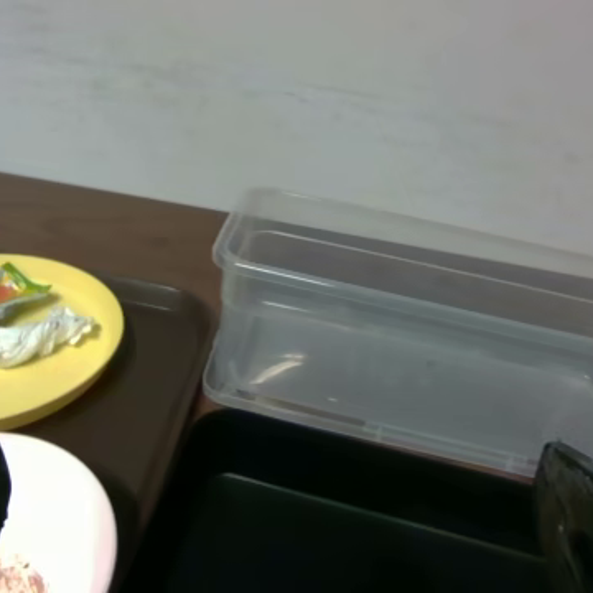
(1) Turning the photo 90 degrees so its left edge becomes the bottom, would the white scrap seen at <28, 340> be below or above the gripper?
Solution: below
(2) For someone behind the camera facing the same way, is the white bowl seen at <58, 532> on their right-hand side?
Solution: no
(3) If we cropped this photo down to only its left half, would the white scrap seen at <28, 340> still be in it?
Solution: yes
